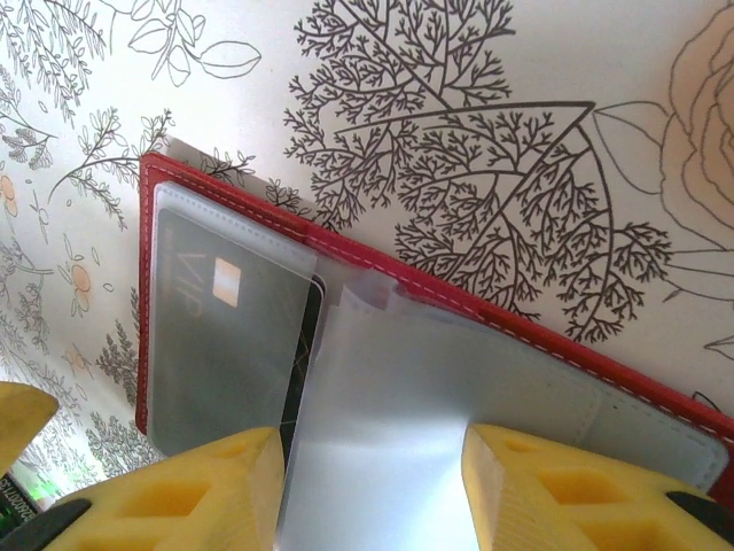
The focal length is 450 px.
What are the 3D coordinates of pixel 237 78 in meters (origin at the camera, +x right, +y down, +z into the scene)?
(-0.032, -0.047, 0.107)

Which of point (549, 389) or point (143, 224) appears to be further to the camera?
point (143, 224)

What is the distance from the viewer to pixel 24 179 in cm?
17.9

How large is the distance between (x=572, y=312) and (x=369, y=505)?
67 millimetres

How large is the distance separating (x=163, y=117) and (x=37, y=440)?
0.753 feet

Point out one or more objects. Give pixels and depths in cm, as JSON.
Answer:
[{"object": "credit card", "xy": [218, 333], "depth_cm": 11.8}, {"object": "card holder", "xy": [513, 320], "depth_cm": 8.4}]

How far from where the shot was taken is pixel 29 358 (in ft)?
0.744

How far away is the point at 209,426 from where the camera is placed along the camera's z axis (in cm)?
13.2

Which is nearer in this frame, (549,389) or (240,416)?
(549,389)

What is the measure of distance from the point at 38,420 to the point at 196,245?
79mm

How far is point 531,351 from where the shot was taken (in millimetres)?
81

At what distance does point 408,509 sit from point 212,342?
0.065m

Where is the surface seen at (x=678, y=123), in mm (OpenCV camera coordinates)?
(45, -22, 65)

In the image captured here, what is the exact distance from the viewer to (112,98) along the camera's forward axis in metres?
0.134

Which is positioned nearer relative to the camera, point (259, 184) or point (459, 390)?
point (459, 390)

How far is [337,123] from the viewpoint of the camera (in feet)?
0.313

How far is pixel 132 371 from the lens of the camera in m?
0.171

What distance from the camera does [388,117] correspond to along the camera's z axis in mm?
89
